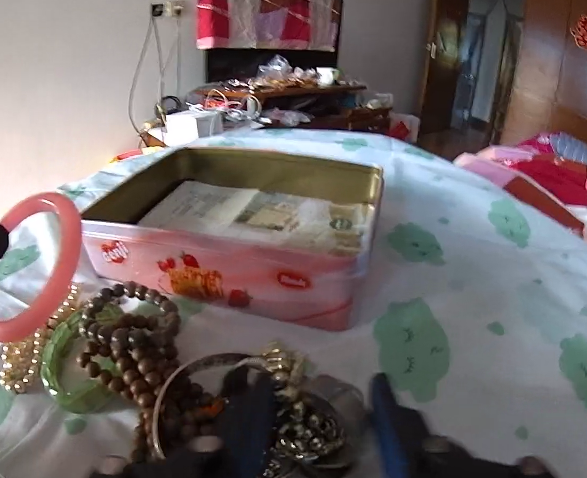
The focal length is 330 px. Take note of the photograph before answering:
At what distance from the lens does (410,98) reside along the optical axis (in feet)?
9.291

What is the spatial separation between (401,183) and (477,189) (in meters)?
0.089

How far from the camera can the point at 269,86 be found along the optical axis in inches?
56.69

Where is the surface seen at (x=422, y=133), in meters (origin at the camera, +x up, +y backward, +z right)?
(1.155, -3.143, 1.316)

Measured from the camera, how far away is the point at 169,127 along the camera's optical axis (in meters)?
1.266

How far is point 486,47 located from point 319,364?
517.9cm

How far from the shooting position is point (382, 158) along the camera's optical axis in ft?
1.313

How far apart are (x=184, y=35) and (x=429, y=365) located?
1.732 m

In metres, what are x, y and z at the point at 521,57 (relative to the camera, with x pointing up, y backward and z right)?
(1.755, -2.069, 1.932)

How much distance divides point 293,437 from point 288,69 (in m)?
1.685

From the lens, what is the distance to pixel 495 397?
12.6 centimetres

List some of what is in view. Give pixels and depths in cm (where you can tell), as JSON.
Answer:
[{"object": "pearl strand", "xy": [22, 368]}, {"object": "silver bangle", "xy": [179, 389]}, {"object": "pink biscuit tin", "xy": [243, 277], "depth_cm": 17.3}, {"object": "green bangle", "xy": [67, 368]}]

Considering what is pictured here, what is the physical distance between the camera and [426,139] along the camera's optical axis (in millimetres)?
3077

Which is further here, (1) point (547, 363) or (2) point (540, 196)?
(2) point (540, 196)

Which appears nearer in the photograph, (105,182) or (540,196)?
(105,182)

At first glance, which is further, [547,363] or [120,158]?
[120,158]

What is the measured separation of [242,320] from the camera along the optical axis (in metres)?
0.180

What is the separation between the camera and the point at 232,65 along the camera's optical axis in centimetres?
148.6
